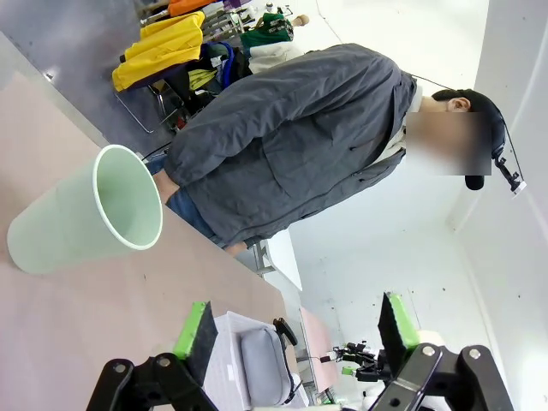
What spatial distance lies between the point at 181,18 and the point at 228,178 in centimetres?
163.4

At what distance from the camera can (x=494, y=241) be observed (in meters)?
2.397

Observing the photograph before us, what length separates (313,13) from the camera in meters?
3.168

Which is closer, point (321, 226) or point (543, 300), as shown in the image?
point (543, 300)

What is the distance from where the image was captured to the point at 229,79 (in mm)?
2321

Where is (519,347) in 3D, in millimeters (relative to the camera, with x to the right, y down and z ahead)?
(2233, 1185, 2098)

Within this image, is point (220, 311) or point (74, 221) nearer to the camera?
point (74, 221)

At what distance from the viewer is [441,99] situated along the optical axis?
713 mm

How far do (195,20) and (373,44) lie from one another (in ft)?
8.112

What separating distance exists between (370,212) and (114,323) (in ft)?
10.729

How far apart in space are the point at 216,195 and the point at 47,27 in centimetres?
162.7

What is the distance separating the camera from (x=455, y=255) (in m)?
3.230

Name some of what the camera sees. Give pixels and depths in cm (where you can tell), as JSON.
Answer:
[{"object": "basket", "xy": [224, 342]}, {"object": "cup", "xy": [86, 215], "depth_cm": 18.9}]

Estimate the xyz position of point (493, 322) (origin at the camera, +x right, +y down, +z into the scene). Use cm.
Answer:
(225.4, 107.8, 260.4)

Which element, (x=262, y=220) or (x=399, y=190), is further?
(x=399, y=190)

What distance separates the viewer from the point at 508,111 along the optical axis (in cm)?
163.8

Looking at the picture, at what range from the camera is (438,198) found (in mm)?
3158

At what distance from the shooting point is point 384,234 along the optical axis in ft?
11.841
